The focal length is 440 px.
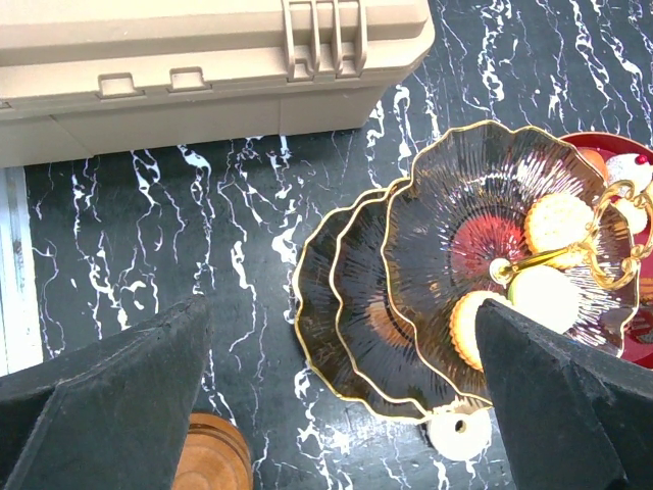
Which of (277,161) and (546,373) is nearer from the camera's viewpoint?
(546,373)

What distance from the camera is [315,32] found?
317 millimetres

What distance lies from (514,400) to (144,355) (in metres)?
0.092

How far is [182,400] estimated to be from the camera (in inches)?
4.90

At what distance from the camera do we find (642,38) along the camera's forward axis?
0.613 m

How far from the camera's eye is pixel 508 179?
275mm

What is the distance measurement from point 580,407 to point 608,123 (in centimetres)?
63.6

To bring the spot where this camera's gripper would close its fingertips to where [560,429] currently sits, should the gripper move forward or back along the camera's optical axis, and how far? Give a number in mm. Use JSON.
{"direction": "back", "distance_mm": 62}

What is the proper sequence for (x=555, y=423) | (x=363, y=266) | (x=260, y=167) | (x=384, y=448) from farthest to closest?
(x=260, y=167), (x=384, y=448), (x=363, y=266), (x=555, y=423)

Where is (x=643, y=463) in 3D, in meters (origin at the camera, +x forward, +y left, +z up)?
(0.062, -0.047, -0.033)

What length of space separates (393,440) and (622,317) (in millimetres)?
293

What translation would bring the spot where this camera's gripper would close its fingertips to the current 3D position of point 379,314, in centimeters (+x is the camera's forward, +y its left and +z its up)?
(18.2, -3.4, -3.3)

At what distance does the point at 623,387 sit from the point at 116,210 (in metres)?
0.503

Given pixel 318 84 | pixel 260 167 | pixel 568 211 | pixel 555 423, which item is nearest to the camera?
pixel 555 423

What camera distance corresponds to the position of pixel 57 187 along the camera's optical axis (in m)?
0.484

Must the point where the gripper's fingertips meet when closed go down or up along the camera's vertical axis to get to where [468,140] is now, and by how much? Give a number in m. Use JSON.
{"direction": "up", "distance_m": 0.084}

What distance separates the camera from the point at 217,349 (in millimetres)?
472

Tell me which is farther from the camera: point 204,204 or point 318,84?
point 204,204

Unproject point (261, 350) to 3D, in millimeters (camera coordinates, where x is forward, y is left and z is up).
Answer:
(477, 69, -113)

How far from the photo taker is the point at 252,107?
421 millimetres

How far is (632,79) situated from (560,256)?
0.497 m

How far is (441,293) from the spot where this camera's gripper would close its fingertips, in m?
0.114

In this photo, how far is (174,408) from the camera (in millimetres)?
120

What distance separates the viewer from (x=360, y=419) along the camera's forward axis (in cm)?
47.5

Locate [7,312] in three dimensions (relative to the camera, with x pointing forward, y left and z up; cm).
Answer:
(46.7, 32.9, -7.0)
